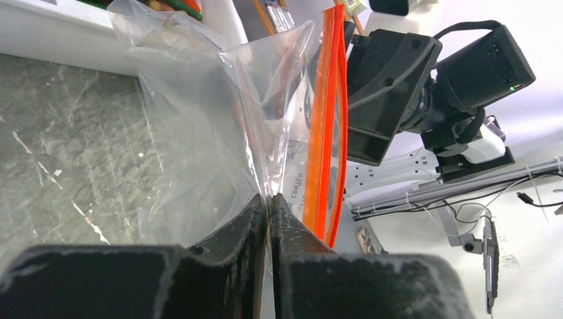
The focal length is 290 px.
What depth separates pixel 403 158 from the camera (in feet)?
1.92

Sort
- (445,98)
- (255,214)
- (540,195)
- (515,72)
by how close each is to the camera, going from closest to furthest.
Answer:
(255,214), (515,72), (445,98), (540,195)

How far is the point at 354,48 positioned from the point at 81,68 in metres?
0.39

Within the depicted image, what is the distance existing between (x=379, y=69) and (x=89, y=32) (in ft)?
1.04

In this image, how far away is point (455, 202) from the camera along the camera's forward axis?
83.4cm

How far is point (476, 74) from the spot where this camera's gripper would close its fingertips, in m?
0.22

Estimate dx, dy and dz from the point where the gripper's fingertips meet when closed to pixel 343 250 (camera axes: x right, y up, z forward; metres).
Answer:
(0.188, -0.240, 0.681)

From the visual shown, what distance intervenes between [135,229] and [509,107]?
0.86m

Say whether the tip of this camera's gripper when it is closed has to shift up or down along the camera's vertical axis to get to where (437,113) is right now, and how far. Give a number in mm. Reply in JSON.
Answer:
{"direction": "up", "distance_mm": 66}

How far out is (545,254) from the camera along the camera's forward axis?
0.81 m

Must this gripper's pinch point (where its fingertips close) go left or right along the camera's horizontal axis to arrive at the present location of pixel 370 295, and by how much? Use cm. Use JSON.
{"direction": "right", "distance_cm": 1.6}

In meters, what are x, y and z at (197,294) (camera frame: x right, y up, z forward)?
(-0.012, -0.019, 0.040)

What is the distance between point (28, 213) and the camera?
0.31 m

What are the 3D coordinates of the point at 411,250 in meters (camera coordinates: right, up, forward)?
(0.435, -0.298, 0.948)

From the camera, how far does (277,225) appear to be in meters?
0.10

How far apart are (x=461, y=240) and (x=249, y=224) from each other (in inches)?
37.52

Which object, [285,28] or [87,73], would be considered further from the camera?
[285,28]

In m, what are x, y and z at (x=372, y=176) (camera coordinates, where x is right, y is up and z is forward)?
(0.198, -0.032, 0.616)

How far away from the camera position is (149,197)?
16.90 inches

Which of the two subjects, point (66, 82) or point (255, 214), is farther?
point (66, 82)

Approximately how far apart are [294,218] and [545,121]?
0.87 m

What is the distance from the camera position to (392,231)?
96.9cm

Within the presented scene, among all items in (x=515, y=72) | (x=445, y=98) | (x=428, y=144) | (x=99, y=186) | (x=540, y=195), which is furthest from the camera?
(x=540, y=195)

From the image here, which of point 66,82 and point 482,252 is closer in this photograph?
point 66,82

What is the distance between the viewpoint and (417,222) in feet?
3.00

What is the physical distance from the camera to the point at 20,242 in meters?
0.30

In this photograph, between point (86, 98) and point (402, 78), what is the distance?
417 millimetres
